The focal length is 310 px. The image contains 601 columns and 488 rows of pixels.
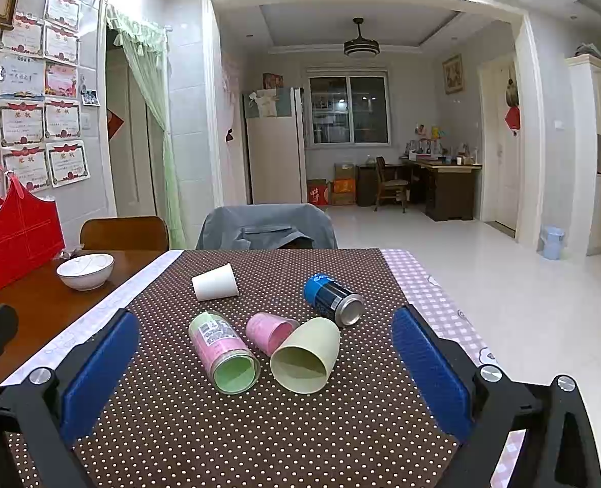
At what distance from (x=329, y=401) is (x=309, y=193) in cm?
457.0

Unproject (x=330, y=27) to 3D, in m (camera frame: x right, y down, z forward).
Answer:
(0.485, -2.895, 3.520)

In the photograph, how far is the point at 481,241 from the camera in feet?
9.847

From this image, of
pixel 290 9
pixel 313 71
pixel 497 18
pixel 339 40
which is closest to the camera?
pixel 497 18

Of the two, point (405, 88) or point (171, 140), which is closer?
point (171, 140)

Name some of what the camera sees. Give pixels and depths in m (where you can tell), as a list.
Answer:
- pale green cup (305, 355)
- pink cup (268, 332): 0.442 m

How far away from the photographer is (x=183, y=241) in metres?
2.560

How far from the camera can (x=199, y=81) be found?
87.99 inches

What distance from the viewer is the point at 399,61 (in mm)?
4445

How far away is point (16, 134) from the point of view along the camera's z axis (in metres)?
0.796

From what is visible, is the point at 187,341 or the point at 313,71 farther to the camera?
the point at 313,71

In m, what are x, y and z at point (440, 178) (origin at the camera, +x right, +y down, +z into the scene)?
(1.797, -0.791, 3.656)

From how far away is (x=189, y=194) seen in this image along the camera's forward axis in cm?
247.8

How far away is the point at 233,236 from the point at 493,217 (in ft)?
12.533

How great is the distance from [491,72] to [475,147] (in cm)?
105.6

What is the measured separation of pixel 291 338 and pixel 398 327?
30.4cm

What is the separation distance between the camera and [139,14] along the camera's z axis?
5.254 ft

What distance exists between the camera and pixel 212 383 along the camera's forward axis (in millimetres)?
371
